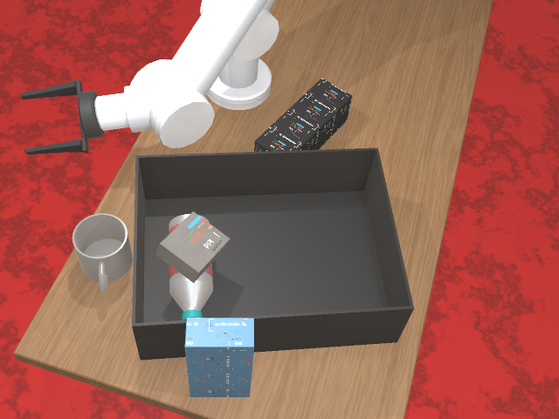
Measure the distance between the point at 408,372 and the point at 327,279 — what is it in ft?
0.65

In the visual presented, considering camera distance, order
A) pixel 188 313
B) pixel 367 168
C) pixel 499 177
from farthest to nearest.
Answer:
pixel 499 177, pixel 367 168, pixel 188 313

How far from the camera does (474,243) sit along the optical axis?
221.9 centimetres

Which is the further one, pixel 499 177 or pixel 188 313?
pixel 499 177

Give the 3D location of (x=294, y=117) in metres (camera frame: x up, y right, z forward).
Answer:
(0.167, 0.028, 1.267)

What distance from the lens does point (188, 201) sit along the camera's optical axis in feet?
4.04

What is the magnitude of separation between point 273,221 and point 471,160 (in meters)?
1.39

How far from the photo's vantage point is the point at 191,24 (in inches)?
106.53

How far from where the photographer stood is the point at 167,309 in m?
1.11

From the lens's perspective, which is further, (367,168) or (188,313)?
(367,168)

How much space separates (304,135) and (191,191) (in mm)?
222

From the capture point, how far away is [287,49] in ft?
4.82

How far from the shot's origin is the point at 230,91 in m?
1.34

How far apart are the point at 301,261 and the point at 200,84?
336 millimetres

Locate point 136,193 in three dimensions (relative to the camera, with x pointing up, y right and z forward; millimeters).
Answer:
(25, -221, 1090)

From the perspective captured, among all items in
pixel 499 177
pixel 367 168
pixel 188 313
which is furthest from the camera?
pixel 499 177

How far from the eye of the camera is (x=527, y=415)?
190.8 cm

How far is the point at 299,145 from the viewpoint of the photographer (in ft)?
4.04

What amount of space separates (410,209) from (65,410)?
1115 millimetres

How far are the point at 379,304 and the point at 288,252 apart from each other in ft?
0.57

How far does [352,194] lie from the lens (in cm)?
126.2

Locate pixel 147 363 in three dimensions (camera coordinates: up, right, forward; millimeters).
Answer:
(-233, -200, 1061)
